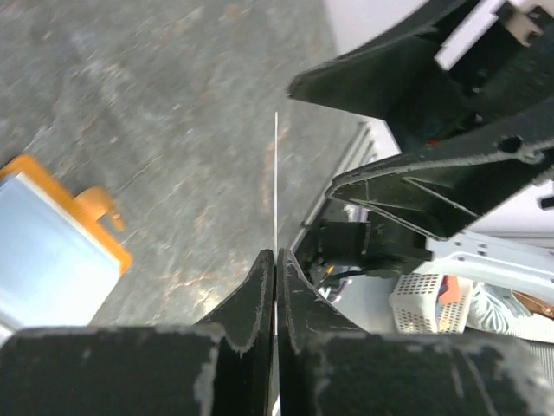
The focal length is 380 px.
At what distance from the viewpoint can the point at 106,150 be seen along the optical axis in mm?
273

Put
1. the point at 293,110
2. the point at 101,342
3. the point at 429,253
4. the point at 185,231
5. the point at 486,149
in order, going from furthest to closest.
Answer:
the point at 293,110 → the point at 429,253 → the point at 185,231 → the point at 486,149 → the point at 101,342

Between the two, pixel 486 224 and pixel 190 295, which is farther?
pixel 486 224

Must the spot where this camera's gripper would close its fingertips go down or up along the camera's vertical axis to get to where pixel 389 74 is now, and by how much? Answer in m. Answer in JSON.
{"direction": "up", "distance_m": 0.098}

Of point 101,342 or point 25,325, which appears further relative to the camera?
point 25,325

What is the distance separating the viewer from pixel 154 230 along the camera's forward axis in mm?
307

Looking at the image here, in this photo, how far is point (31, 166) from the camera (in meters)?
0.226

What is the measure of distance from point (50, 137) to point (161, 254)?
12.1cm

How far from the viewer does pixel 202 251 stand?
35.2cm

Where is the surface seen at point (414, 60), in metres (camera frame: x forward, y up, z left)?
(0.218, 0.086, -0.080)

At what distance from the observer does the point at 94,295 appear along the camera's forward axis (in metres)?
0.249

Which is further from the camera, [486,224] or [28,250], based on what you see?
[486,224]

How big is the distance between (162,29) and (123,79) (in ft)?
0.216

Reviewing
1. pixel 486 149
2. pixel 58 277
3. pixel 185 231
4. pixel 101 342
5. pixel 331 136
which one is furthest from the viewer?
pixel 331 136

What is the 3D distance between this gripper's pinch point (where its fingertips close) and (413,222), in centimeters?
8.7

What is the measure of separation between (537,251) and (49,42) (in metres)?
0.532

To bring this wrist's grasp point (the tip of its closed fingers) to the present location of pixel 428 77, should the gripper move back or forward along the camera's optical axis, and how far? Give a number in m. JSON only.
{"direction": "forward", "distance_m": 0.075}

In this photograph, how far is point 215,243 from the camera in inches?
14.43

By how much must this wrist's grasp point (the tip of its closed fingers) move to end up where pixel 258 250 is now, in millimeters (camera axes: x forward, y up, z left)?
(277, -30, 20)

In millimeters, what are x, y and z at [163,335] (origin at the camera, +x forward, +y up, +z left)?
(34, -12, 10)

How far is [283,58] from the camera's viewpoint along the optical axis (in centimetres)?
48.3

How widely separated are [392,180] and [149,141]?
208mm

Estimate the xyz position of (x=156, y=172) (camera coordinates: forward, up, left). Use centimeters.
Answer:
(30.9, 3.0, 9.9)

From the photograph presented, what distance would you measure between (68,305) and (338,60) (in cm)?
22.1

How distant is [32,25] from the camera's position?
0.761 ft

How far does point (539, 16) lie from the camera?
0.183m

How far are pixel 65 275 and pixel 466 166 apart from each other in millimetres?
238
